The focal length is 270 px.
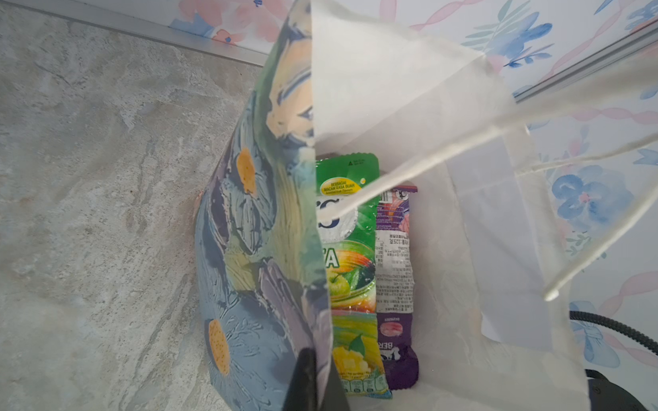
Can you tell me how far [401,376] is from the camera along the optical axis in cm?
20.0

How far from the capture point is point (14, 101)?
23.6 cm

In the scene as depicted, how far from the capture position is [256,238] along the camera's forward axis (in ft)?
0.36

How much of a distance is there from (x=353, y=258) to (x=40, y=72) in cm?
34.4

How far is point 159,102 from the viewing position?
0.30m

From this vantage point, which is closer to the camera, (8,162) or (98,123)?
(8,162)

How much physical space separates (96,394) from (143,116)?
25.5cm

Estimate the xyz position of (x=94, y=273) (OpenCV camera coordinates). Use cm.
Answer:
(-21.7, 5.9, 23.8)

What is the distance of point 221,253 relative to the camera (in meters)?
0.15

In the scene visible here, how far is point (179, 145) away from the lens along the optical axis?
1.004ft

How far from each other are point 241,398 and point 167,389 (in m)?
0.16

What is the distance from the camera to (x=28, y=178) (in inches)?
9.00

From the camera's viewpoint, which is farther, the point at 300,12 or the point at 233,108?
the point at 233,108

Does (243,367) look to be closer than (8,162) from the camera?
Yes

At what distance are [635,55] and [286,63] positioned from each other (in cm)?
87.6

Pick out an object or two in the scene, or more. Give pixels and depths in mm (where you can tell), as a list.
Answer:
- purple packet [395,261]: 204 mm
- white cord handle [437,150]
- green packet [350,254]: 182 mm

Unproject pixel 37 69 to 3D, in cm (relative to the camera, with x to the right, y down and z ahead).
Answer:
(-28.4, -12.4, 25.0)

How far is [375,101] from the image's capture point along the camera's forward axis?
0.558ft
